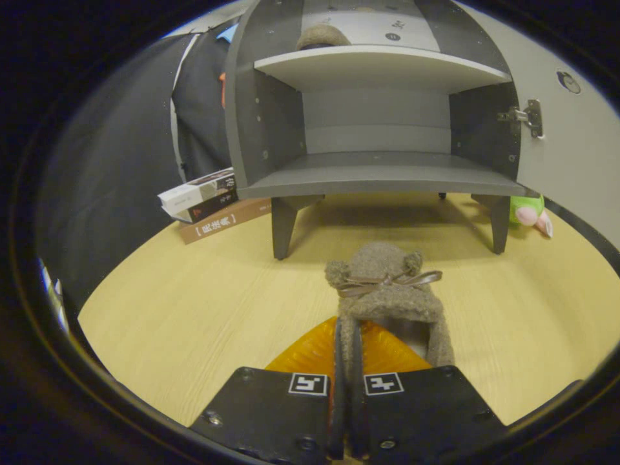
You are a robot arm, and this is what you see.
(1) whether pixel x=460, y=258 is farther from the viewer than pixel x=314, y=140
(Y/N)
Solution: N
(2) whether the shoe cabinet at x=375, y=130 is farther from the viewer than pixel x=216, y=343
(Y/N)
Solution: Y
(3) whether pixel x=428, y=206 is farther from the viewer than pixel x=472, y=128
(Y/N)
Solution: Y
